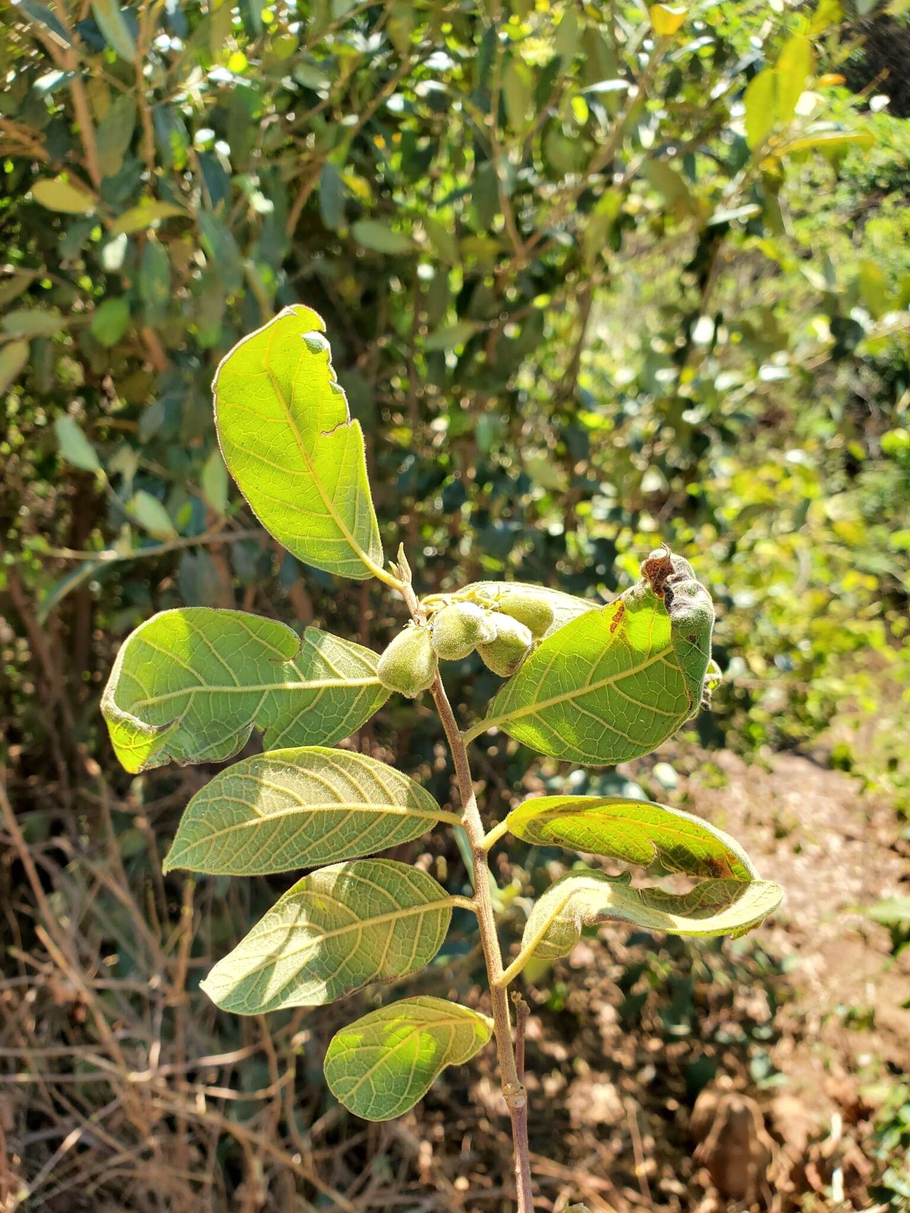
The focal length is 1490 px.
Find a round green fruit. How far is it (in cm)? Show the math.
Pixel: (409, 663)
Endpoints: (397, 690), (422, 627)
Size in pixels = √((422 − 397)² + (690 − 627)²) = 68 px
Real size ≈ 1.7 cm
Depth = focal length × real size / size in pixels = 1490 × 1.7 / 68 = 37.2 cm
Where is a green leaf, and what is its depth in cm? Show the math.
Pixel: (232, 687)
Endpoints: (103, 696), (377, 679)
Size in pixels = √((377 − 103)² + (696 − 679)²) = 275 px
Real size ≈ 7.1 cm
Depth = focal length × real size / size in pixels = 1490 × 7.1 / 275 = 38.5 cm
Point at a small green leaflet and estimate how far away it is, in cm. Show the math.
Pixel: (300, 814)
Endpoints: (179, 831), (428, 795)
Size in pixels = √((428 − 179)² + (831 − 795)²) = 252 px
Real size ≈ 6.5 cm
Depth = focal length × real size / size in pixels = 1490 × 6.5 / 252 = 38.4 cm
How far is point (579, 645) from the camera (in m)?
0.39
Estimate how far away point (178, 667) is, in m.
0.38
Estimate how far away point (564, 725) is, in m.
0.39
